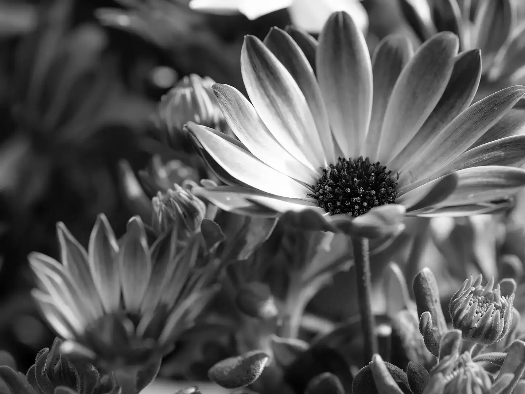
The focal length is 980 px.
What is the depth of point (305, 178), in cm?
17.2
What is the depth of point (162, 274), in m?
0.163
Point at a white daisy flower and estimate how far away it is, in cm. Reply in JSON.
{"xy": [363, 133], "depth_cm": 17.4}
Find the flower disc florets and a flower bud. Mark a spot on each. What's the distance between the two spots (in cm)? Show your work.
Flower disc florets: at (355, 186), depth ≈ 17.4 cm
Flower bud: at (188, 110), depth ≈ 16.9 cm
Gap in the image plane ≈ 3.2 cm
Depth gap = 17.4 - 16.9 = 0.5 cm
Straight-line distance = √(gap in the image plane² + depth gap²) = √(3.2² + 0.5²) = 3.2 cm
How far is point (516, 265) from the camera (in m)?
0.199
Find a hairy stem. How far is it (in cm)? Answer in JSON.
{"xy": [364, 294], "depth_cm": 15.9}
